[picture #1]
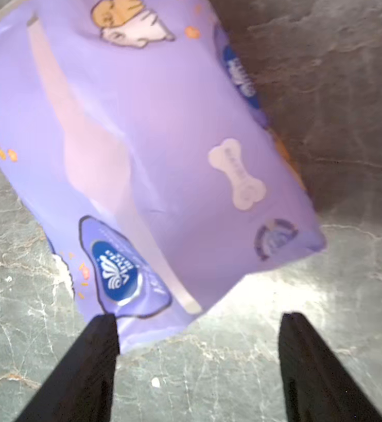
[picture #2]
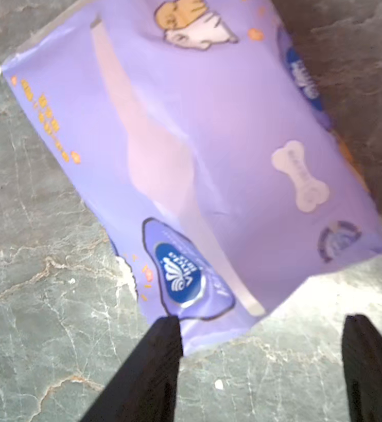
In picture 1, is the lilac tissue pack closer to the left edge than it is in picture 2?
yes
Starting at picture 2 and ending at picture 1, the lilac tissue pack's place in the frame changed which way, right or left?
left
